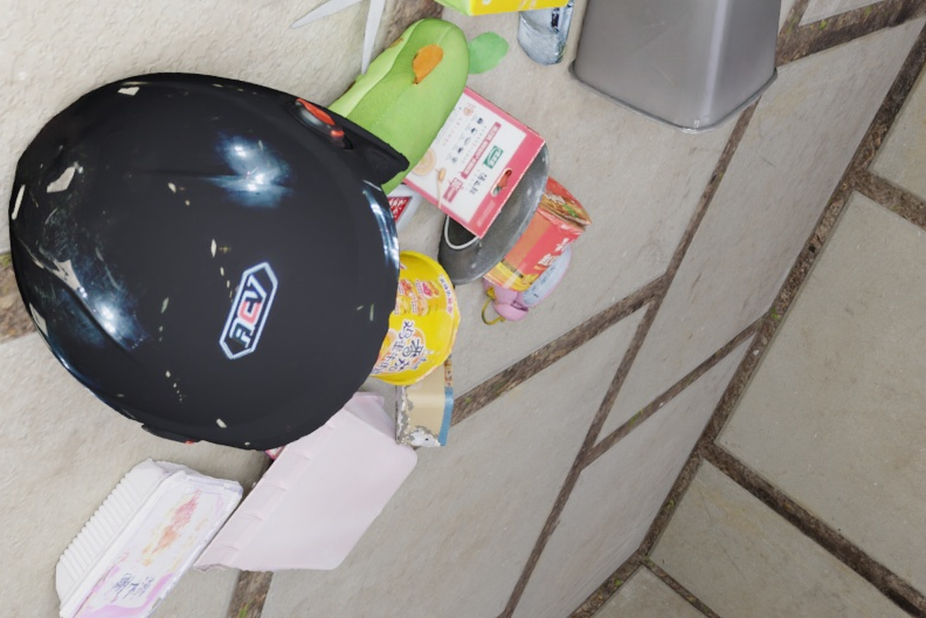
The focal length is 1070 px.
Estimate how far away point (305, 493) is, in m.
1.123
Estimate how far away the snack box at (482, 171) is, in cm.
104.6
